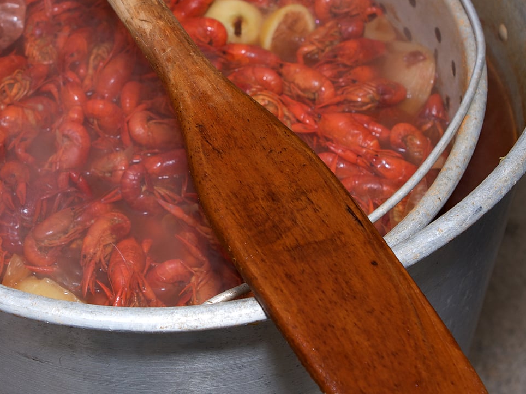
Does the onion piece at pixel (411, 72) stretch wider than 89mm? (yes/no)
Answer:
No
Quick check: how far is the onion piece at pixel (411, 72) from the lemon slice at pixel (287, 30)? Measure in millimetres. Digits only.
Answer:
88
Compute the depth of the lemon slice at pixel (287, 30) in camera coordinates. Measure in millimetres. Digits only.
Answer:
771
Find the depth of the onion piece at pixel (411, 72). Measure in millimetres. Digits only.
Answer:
734
